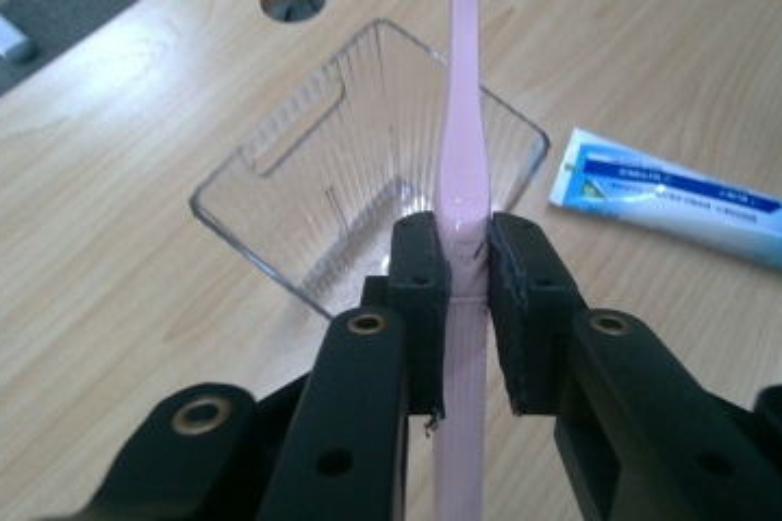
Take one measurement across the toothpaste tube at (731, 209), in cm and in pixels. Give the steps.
Actual size ≈ 3.5 cm
Opposite edges: (719, 248), (738, 188)
Size in pixels = sqrt((738 - 719)^2 + (248 - 188)^2) = 63 px
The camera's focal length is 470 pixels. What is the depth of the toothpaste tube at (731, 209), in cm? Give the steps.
Distance = focal length * actual size / size in pixels = 470 * 3.5 / 63 = 26.1 cm
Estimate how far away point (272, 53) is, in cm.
32.9
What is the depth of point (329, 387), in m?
0.063
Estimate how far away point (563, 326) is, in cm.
8.2
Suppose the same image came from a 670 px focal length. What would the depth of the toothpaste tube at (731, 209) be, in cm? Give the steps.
Distance = focal length * actual size / size in pixels = 670 * 3.5 / 63 = 37.2 cm
